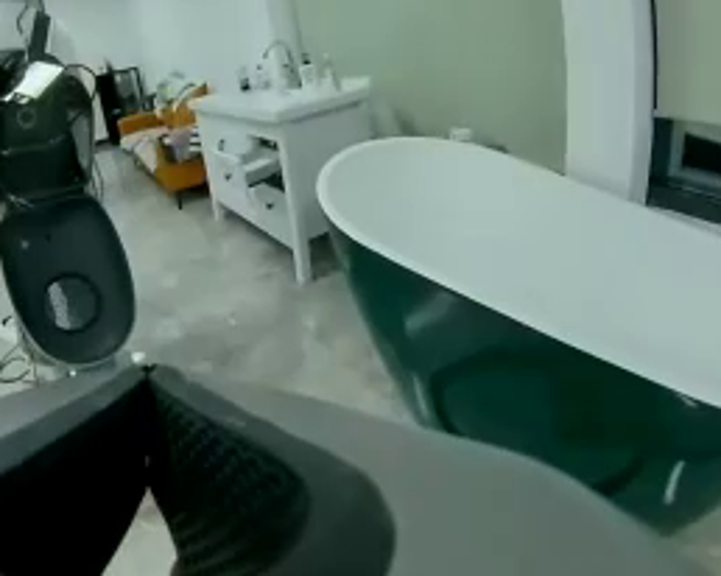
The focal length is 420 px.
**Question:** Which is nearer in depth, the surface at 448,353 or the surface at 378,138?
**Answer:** surface at 448,353

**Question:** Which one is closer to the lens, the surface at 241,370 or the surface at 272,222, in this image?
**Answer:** surface at 241,370

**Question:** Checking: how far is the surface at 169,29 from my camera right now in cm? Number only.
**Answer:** 300

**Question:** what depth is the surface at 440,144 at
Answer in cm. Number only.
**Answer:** 140

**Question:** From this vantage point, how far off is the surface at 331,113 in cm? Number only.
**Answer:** 164

